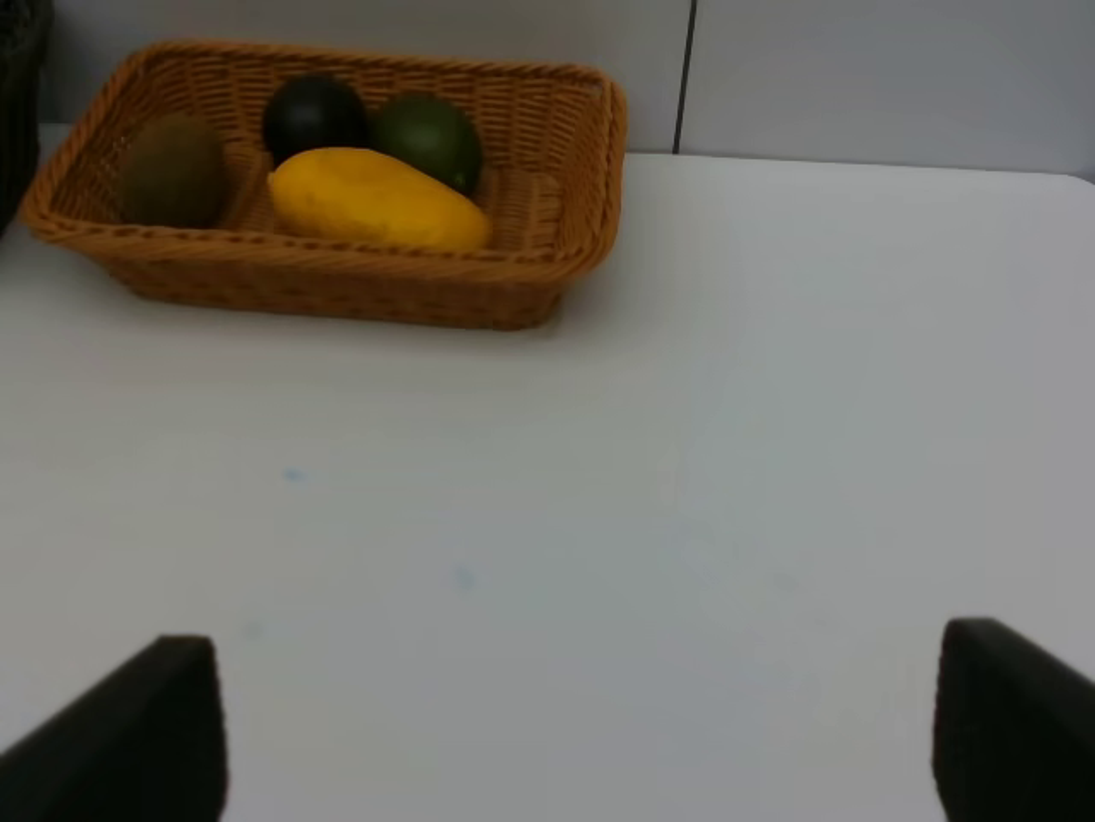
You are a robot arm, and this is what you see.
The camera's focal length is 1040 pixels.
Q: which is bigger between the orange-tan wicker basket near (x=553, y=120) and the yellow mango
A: orange-tan wicker basket
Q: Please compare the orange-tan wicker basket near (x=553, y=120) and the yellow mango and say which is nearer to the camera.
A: yellow mango
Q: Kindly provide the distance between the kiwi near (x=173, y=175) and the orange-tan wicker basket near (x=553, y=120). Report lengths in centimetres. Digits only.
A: 22.7
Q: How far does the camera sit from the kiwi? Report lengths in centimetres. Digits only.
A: 55.4
